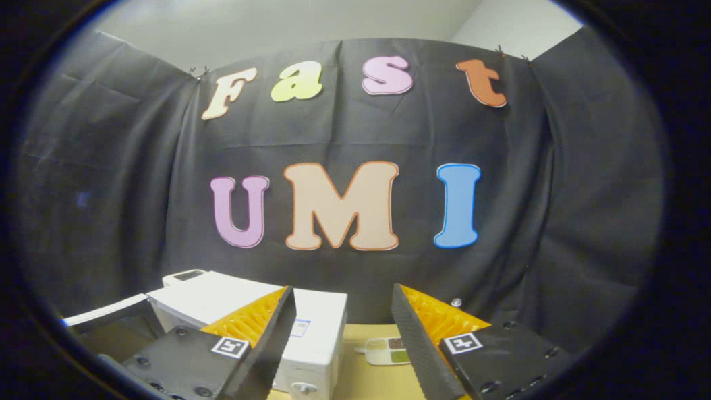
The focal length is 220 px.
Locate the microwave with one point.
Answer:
(321,340)

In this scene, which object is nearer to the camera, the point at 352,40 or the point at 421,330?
the point at 421,330

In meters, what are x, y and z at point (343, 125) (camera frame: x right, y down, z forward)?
(-0.039, -0.276, 0.667)

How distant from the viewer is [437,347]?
69mm

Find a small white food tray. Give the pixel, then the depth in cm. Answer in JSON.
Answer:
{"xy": [387, 351], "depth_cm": 48.1}

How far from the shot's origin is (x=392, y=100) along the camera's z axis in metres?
0.649

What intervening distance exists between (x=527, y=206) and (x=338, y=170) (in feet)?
2.281

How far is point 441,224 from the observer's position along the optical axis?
0.642 metres

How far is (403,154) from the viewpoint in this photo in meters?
0.646

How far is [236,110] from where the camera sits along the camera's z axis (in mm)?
705

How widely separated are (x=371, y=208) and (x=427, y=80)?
1.811 ft

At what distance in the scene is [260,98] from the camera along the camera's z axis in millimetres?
696

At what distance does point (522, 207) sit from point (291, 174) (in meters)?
0.818

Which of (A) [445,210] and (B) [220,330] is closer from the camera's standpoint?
(B) [220,330]

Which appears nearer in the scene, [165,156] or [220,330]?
[220,330]

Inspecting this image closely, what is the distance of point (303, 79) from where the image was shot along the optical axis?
0.681 meters

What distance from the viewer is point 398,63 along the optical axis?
25.41 inches

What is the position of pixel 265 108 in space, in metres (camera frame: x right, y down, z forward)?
(-0.335, -0.393, 0.691)

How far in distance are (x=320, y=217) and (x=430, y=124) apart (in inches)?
19.51
